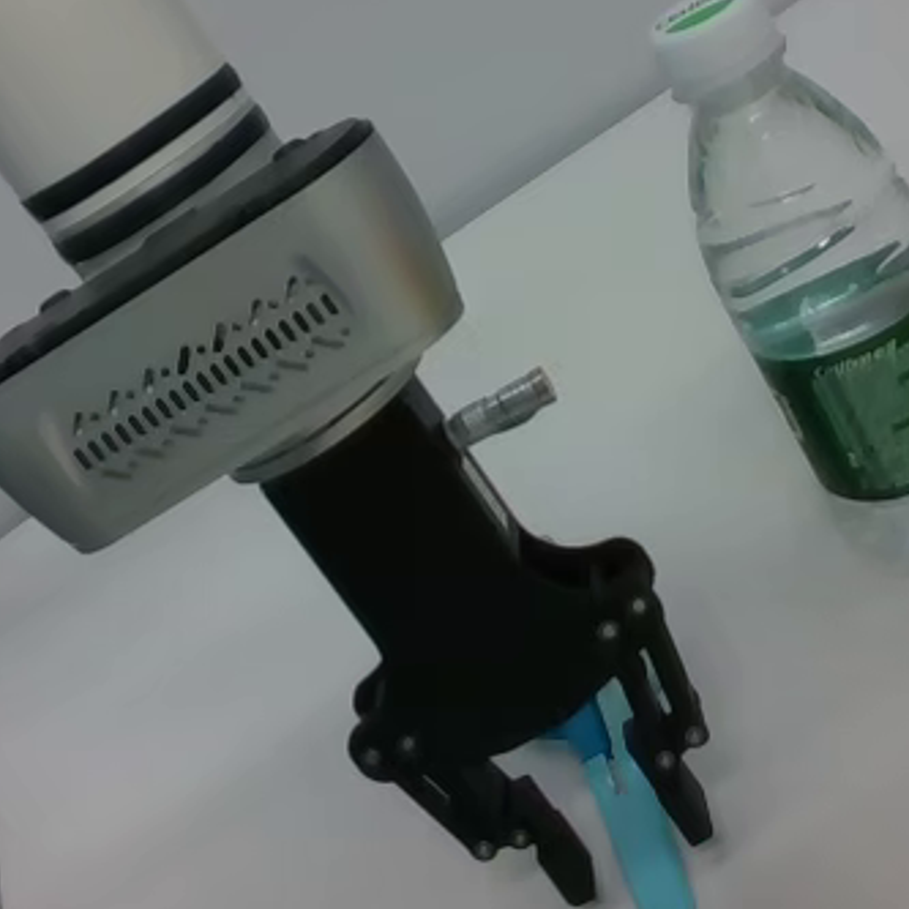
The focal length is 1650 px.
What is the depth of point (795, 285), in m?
0.447
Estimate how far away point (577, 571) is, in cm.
40.6
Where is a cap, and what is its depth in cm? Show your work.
Pixel: (719, 31)
Edges: (661, 65), (769, 11)
Apparent span = √((769 − 661)² + (65 − 11)²) = 121 px
Actual span ≈ 3.0 cm
Depth = focal length × actual span / apparent span = 1650 × 3.0 / 121 = 40.9 cm
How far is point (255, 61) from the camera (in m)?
0.846
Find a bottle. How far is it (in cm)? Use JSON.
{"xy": [828, 277], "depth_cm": 44.4}
